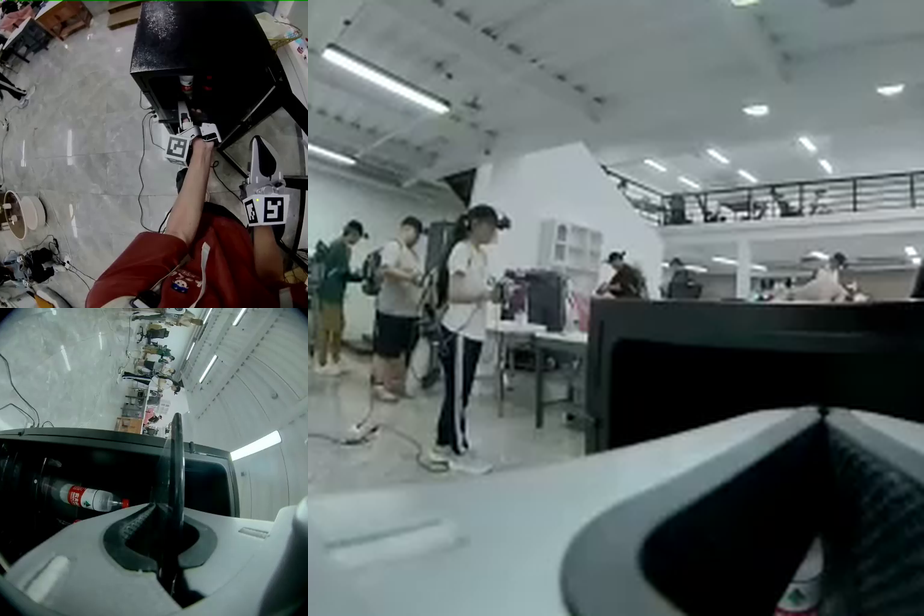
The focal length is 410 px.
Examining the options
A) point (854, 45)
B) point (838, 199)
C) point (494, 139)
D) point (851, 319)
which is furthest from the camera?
point (494, 139)

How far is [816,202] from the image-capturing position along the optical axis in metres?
4.661

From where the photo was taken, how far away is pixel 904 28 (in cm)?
176.7

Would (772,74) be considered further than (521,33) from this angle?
No

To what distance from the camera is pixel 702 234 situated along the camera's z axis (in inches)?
220.17

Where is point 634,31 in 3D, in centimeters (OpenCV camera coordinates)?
(-2.3, -193.4, 263.6)

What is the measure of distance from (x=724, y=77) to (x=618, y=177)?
9.608ft

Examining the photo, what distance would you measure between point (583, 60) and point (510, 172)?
2333 mm

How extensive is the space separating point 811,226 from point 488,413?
4154 mm

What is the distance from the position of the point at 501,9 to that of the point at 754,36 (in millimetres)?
1820

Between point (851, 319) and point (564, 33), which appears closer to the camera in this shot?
point (851, 319)

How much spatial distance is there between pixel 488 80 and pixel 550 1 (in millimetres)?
1458

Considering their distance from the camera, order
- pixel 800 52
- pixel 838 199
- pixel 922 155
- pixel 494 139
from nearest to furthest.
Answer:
pixel 800 52, pixel 922 155, pixel 838 199, pixel 494 139

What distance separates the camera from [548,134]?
4.464m

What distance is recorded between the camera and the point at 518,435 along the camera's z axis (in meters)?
3.549

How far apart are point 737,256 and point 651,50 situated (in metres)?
3.201

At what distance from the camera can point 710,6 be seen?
7.115 ft

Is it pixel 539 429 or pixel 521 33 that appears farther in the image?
pixel 539 429

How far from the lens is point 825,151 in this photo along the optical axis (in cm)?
435.3

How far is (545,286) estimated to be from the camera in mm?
4855

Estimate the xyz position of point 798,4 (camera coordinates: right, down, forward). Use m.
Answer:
(0.938, -1.859, 1.895)

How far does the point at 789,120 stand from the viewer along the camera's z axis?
318.7cm

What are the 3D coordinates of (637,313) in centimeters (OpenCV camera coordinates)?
(1.8, 0.5, 37.1)
